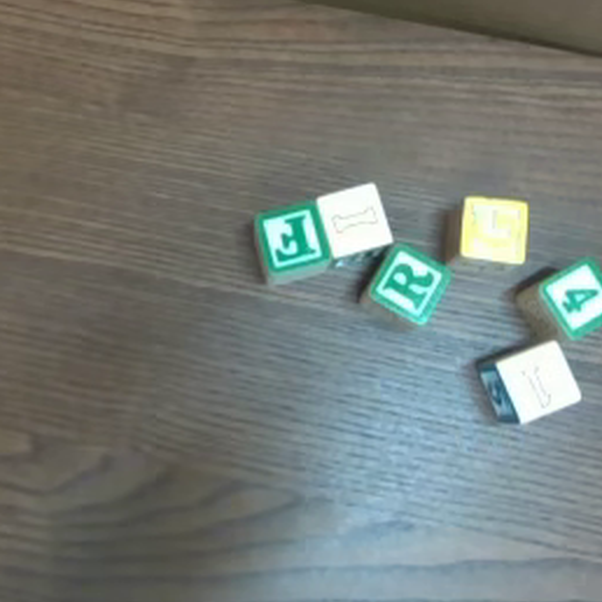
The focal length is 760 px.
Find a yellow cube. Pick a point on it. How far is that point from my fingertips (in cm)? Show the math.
Where the fingertips would meet: pixel (225, 545), depth ≈ 9.5 cm
Yellow cube: pixel (488, 225), depth ≈ 35.6 cm
Ahead = object depth - fingertip depth = 35.6 - 9.5 = 26.1 cm
Right of the fingertips ≈ 12.1 cm
Down from the fingertips ≈ -5.8 cm
Distance = √(ahead² + right² + down²) = √(26.1² + 12.1² + (-5.8)²) = 29.3 cm
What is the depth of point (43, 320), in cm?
38.1
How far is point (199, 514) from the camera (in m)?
0.362
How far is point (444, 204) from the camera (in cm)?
39.1
